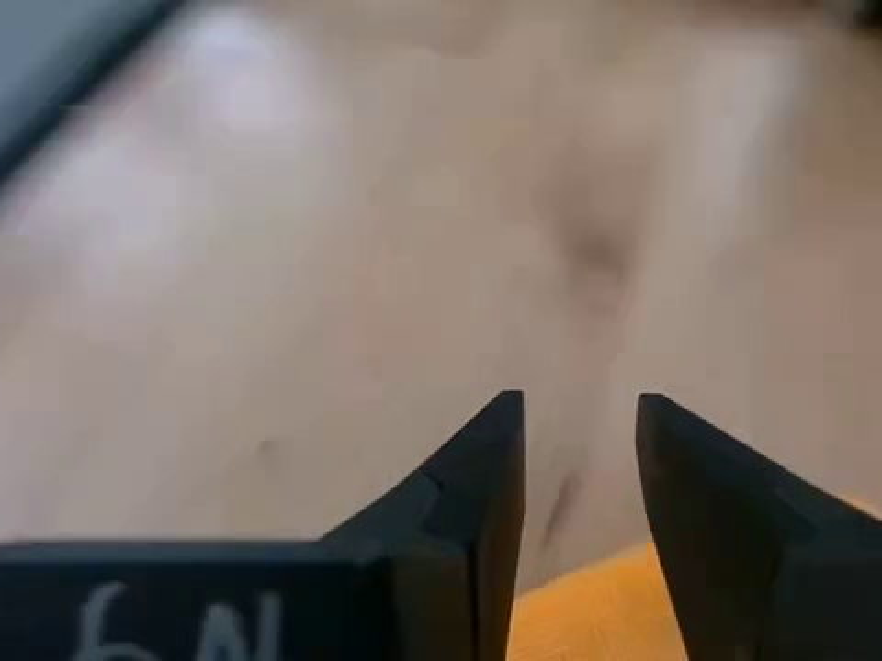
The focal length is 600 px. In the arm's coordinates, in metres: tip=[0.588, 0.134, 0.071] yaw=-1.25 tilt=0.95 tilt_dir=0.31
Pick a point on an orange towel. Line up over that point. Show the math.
Orange towel: pixel (583, 606)
Spot straight below the gripper: (563, 530)
Offset right in the image ≈ 0.003 m
Offset up in the image ≈ -0.021 m
Image right, in the arm's axes = (cos(yaw), sin(yaw)) = (cos(-1.25), sin(-1.25)) = (0.315, -0.949)
Image up, in the arm's axes = (-sin(yaw), cos(yaw)) = (0.949, 0.315)
Move = offset right * image right + offset up * image up = 0.003 * (0.315, -0.949) + (-0.021) * (0.949, 0.315) = (-0.019, -0.009) m
Target = tip + move = (0.588, 0.134) + (-0.019, -0.009) = (0.569, 0.125) m
Length of the move = sqrt((-0.019)^2 + (-0.009)^2) = 0.021 m
Lined up before moving (within 0.02 m)? 0.021 >= 0.02, so no
